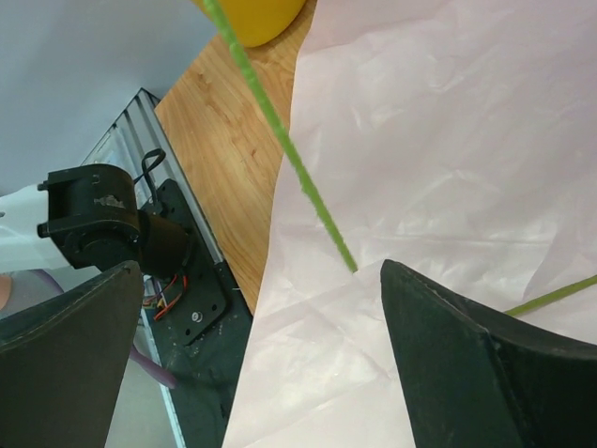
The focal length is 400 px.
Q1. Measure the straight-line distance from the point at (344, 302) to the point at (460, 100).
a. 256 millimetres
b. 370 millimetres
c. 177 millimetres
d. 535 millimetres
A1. c

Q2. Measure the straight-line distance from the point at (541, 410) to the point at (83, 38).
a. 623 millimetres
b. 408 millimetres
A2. a

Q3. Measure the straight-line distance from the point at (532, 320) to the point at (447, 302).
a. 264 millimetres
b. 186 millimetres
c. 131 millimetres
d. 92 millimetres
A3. b

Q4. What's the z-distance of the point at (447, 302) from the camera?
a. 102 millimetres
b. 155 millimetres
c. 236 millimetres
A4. a

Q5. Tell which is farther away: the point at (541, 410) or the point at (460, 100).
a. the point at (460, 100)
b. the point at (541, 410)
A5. a

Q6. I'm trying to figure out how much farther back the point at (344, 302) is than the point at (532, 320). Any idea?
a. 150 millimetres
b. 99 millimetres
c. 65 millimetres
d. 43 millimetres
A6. c

